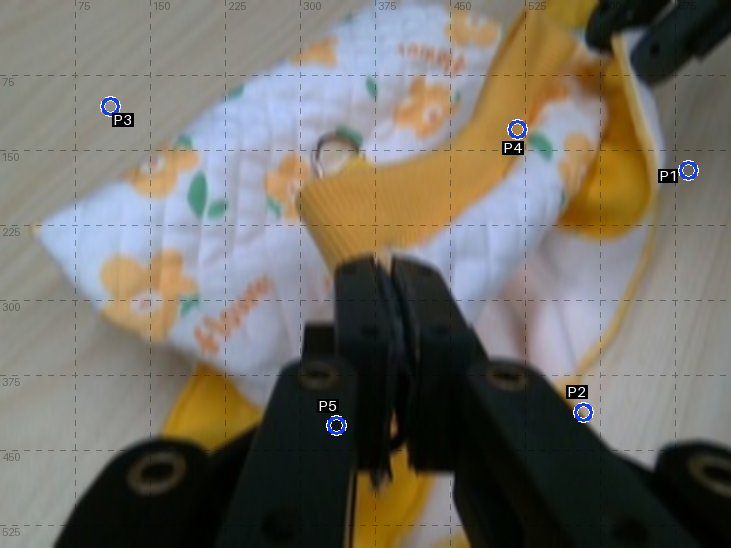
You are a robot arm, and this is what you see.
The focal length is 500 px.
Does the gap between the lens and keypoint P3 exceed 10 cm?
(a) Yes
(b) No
a
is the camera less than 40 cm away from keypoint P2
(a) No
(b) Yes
b
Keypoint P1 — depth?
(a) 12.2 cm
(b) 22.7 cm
b
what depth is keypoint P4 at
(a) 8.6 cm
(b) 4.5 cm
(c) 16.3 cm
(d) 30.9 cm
c
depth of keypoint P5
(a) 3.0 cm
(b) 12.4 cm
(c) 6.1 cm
c
